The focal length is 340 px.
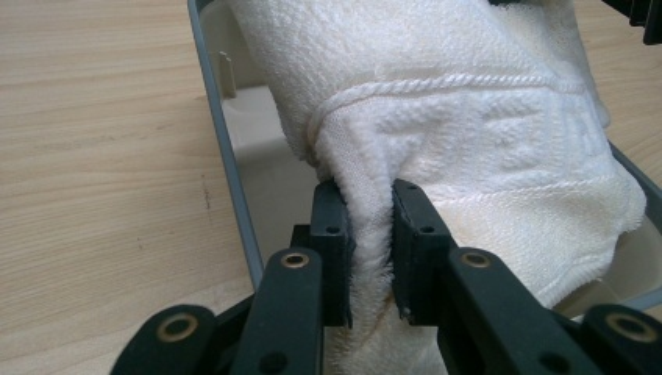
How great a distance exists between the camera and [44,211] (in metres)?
0.21

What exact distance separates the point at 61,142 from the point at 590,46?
0.59 metres

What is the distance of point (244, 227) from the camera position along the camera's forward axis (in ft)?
0.40

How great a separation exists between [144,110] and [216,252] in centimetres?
14.0

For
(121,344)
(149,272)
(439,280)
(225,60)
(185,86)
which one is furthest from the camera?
(185,86)

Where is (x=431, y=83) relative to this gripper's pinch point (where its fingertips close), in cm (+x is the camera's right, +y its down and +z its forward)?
(2.5, -4.4, 0.4)

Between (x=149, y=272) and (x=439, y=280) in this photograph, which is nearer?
(x=439, y=280)

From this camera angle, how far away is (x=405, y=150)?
11.3 centimetres

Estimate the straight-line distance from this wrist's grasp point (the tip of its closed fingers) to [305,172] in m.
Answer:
0.14

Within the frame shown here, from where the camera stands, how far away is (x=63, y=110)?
254 mm

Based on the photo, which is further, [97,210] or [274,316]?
[97,210]

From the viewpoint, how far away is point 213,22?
0.23 metres

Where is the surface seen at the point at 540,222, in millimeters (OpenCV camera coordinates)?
(85, 14, 136)

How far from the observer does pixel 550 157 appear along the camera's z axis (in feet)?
0.47

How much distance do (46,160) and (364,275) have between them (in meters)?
0.25

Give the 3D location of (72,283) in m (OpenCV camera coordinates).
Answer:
(-0.143, 0.053, 0.185)

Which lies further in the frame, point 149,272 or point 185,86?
point 185,86

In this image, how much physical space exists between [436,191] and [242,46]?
20.9cm

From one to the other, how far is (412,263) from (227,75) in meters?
0.24

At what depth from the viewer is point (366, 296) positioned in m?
0.09

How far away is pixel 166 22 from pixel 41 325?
29.0 centimetres

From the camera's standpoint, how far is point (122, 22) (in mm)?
329

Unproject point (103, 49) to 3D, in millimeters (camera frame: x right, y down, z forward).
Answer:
(-204, -124, 301)

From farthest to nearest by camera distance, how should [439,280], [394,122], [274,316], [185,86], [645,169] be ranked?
[645,169], [185,86], [394,122], [439,280], [274,316]

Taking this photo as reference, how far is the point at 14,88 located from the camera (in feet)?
0.85

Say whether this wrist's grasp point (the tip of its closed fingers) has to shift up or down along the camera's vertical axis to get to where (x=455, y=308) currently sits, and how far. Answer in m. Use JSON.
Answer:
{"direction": "down", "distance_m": 0.018}

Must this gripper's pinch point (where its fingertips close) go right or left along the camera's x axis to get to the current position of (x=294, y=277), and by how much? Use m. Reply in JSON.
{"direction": "left", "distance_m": 0.017}
